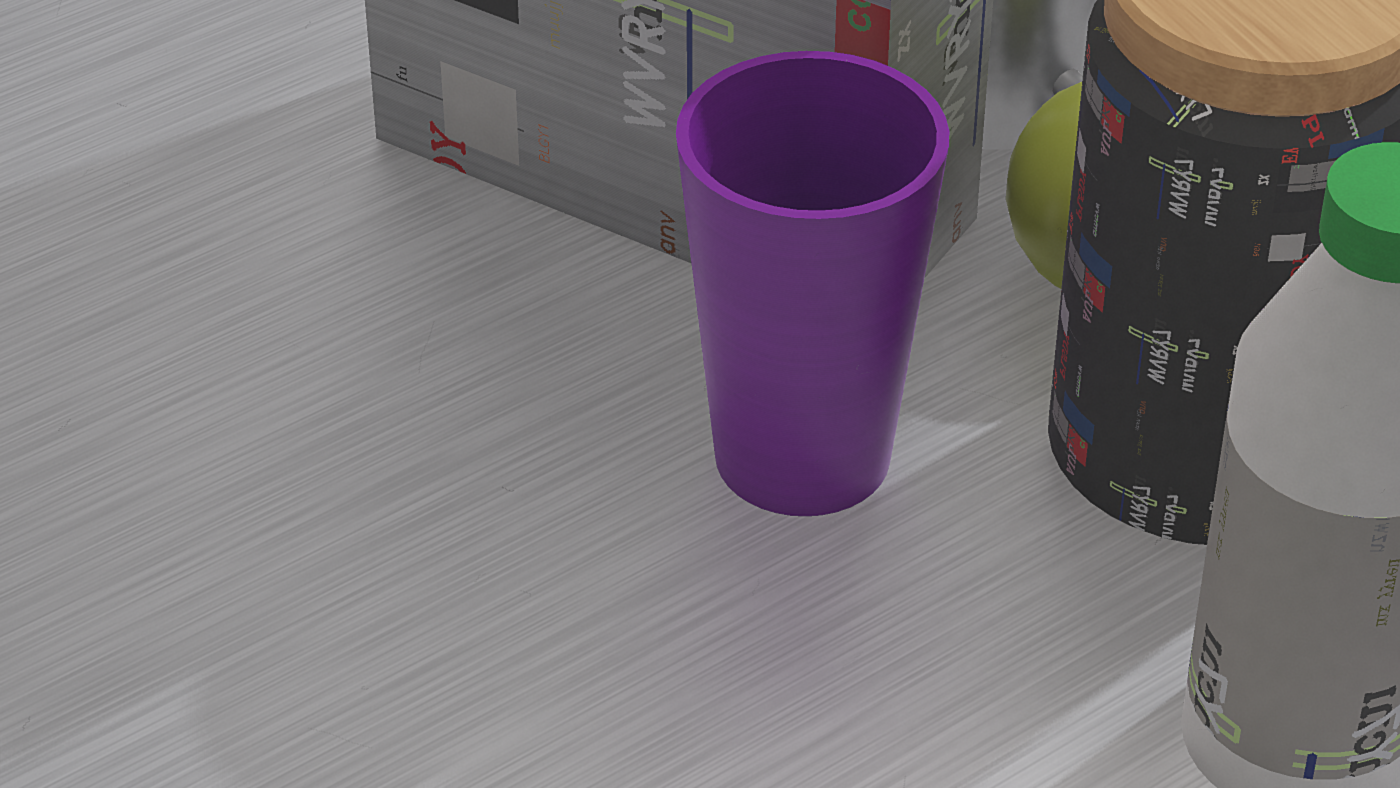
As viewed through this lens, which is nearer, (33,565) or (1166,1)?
(1166,1)

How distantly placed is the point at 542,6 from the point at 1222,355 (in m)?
0.217

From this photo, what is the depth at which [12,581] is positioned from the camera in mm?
811

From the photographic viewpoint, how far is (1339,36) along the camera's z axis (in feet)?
2.379

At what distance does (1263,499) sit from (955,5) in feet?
0.651

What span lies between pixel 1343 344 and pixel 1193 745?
134mm

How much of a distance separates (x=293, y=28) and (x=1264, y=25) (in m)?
0.359

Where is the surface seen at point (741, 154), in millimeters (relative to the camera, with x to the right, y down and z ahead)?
(10, -60, 806)

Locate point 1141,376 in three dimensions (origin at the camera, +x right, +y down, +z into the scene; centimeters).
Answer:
(10.7, -0.4, 78.5)

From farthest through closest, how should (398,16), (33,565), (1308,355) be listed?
(398,16) > (33,565) > (1308,355)

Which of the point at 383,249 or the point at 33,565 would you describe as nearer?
the point at 33,565

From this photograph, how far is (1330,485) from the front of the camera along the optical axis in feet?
2.241

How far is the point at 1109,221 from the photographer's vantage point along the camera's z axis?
2.514ft

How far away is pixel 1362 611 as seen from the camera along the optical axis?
0.706m

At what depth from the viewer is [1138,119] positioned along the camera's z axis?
0.740 metres

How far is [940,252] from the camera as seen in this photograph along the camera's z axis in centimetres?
90.0

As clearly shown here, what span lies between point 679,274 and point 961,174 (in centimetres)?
8.3

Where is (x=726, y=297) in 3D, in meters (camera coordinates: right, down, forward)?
(0.006, -0.023, 0.781)

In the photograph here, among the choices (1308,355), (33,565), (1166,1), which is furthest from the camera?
(33,565)

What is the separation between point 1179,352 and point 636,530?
147 mm

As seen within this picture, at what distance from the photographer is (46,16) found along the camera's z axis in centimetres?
98.9

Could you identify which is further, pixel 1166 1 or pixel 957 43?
pixel 957 43

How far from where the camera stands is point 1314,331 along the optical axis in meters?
0.674
